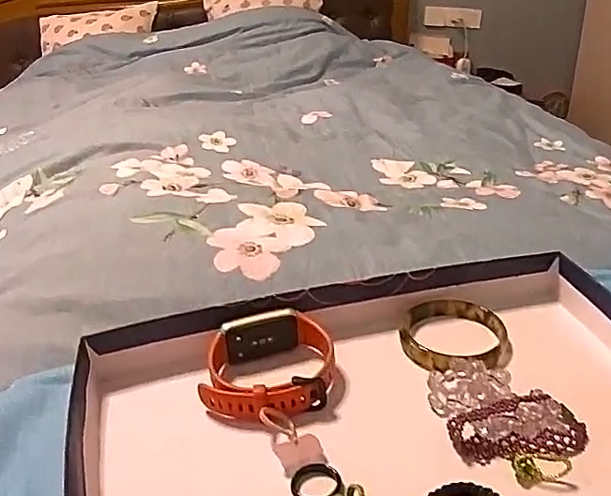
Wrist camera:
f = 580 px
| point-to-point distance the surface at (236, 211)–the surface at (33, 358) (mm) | 263 |
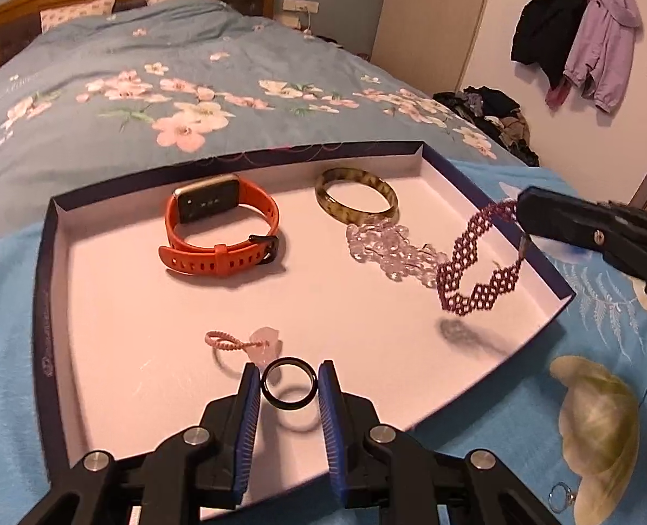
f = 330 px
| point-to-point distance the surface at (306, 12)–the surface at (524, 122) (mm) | 1555 |
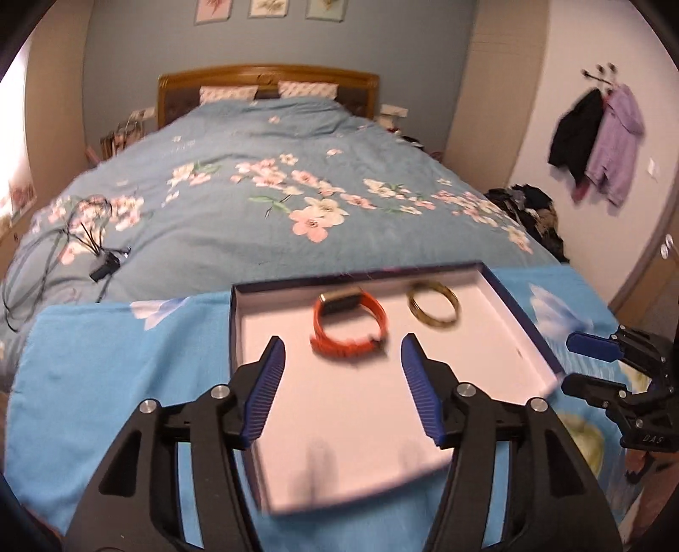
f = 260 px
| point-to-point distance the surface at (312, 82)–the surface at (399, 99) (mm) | 798 |
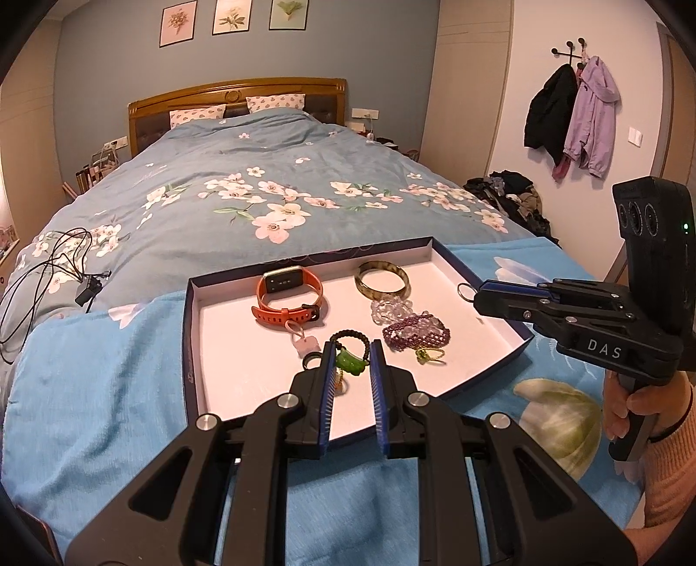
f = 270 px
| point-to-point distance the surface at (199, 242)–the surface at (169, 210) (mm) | 185 |
